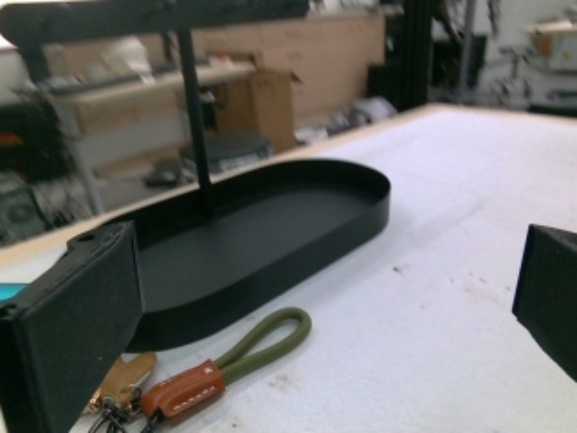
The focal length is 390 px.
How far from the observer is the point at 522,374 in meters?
0.204

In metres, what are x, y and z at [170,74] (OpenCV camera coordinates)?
(-0.519, -0.622, 1.715)

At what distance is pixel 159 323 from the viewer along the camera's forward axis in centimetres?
23.0

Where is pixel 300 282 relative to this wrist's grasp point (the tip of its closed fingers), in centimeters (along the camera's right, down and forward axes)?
(-0.1, 4.1, 17.5)

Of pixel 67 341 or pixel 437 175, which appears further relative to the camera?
pixel 437 175

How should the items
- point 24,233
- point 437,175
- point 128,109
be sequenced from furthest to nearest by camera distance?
point 128,109
point 24,233
point 437,175

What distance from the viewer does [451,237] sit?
1.094 feet

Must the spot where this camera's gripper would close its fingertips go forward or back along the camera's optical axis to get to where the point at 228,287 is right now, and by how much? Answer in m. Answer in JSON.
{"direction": "forward", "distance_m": 0.128}

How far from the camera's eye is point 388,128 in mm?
652

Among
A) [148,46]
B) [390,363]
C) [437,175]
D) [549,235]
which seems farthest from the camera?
[148,46]

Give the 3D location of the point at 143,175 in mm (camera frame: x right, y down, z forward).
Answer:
(-864, -241, 2328)

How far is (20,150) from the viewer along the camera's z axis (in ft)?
7.983

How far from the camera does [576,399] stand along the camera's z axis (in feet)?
0.620

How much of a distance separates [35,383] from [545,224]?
38.8cm

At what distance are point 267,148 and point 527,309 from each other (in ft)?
4.128

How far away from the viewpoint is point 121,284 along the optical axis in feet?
0.265

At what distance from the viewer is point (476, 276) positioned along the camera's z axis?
28.0 cm

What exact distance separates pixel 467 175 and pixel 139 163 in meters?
2.151

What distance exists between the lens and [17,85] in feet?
8.559

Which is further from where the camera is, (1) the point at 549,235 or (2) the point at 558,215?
(2) the point at 558,215

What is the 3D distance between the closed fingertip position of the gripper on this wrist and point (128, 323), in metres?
0.055

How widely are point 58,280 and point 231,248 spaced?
0.914ft

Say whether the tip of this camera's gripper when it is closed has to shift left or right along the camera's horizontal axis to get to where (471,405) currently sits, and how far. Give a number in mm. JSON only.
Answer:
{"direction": "right", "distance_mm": 80}

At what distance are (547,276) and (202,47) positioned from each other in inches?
113.33

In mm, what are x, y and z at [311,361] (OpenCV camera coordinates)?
(13, 83, 223)

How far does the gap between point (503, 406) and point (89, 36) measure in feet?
1.066

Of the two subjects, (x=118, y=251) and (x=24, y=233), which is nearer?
(x=118, y=251)
